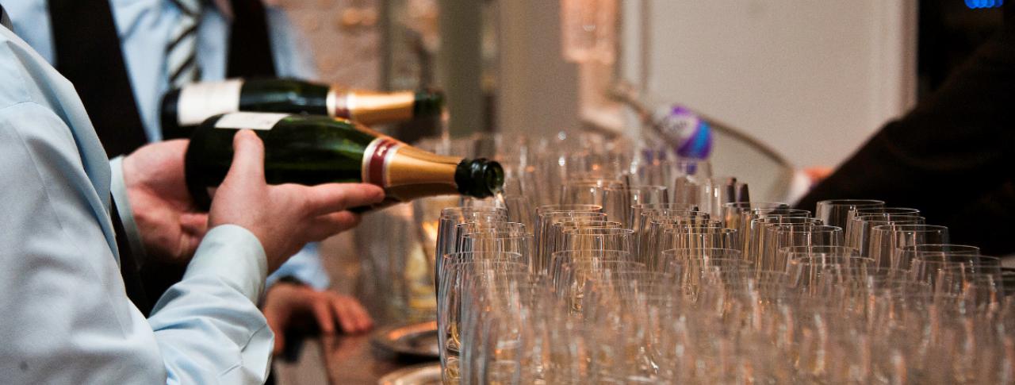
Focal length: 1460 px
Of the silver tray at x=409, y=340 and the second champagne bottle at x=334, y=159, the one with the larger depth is the silver tray.
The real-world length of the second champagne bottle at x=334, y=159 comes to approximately 28 centimeters.
